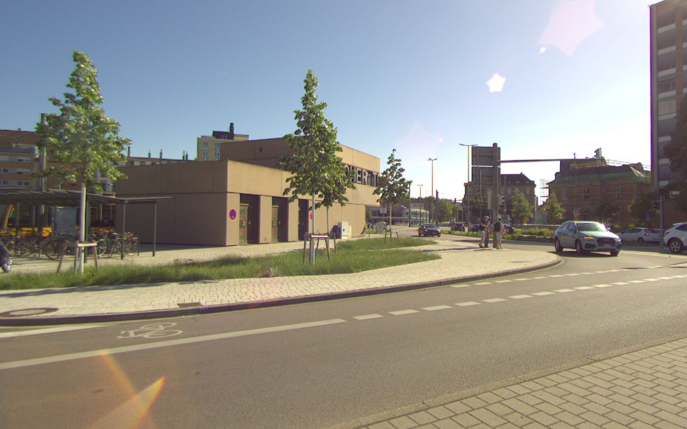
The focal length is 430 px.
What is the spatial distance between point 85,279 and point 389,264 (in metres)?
8.30

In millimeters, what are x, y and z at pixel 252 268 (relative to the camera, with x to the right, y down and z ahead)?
(-2544, 1434, 12098)

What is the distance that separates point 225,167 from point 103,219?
43.7ft

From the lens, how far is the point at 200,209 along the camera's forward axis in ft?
79.7

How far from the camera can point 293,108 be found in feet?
45.1

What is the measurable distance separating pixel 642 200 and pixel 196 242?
5984cm

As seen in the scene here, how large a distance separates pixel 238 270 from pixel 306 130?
4.68m

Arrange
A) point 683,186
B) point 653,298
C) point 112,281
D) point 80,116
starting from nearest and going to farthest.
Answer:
point 653,298
point 112,281
point 80,116
point 683,186

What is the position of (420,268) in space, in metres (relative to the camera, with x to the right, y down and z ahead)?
(2.19, 1.48, 12.05)

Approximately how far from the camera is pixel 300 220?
30.9m

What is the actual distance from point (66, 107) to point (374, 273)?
28.7 ft

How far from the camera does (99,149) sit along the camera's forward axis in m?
11.8

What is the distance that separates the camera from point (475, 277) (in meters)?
10.6

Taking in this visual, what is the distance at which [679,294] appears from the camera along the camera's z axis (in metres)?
7.82

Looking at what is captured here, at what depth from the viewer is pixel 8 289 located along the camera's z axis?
31.5ft

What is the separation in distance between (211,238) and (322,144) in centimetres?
1256

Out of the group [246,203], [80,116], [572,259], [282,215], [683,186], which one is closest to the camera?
[80,116]

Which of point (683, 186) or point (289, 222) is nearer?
point (289, 222)

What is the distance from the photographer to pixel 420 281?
986 cm

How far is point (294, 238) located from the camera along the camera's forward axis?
92.6 feet

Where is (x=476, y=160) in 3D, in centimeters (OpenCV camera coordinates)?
(823, -321, 2604)

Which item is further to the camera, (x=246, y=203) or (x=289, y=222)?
(x=289, y=222)

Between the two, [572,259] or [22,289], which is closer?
[22,289]
